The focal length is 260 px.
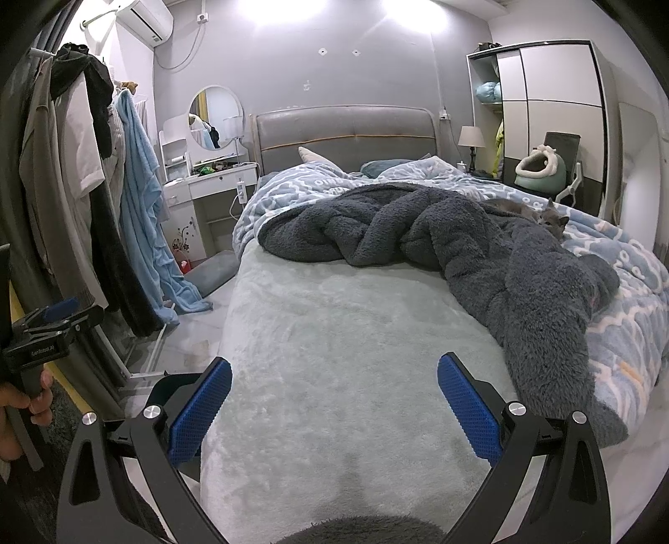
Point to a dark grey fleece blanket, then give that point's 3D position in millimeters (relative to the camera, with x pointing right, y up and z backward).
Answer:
[481,251], at (261, 53, -400)

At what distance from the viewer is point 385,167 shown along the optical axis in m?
1.69

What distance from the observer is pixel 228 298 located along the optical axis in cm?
137.1

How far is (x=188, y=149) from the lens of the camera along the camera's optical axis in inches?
61.53

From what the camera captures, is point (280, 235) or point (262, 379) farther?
point (280, 235)

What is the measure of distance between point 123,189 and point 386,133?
1832mm

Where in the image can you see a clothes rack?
(84, 168)

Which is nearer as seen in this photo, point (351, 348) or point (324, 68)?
point (351, 348)

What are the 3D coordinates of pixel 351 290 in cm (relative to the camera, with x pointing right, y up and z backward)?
(3.2, -1.6, -47.6)

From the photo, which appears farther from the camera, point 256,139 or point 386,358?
point 256,139

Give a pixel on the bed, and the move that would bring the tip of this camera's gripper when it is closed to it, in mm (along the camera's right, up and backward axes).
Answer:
(335, 335), offset (0, -42, -242)

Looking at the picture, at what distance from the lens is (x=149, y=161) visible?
2.650ft

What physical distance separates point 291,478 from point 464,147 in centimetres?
273.1

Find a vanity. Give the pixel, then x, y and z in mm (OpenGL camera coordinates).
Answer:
(213, 180), at (-810, 681, -1501)

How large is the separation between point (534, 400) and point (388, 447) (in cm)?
15.8

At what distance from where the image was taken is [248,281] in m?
0.57

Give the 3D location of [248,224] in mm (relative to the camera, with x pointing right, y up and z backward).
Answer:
(-327, 220, -928)

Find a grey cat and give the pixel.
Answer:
(544, 214)

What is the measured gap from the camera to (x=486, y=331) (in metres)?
0.33

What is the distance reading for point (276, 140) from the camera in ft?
5.31

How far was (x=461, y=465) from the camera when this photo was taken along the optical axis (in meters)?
0.17

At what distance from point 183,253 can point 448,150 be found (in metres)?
2.43
